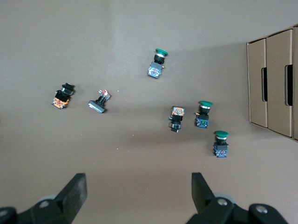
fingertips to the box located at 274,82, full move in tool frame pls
12.4 in right, 4.0 in up and 10.9 in forward
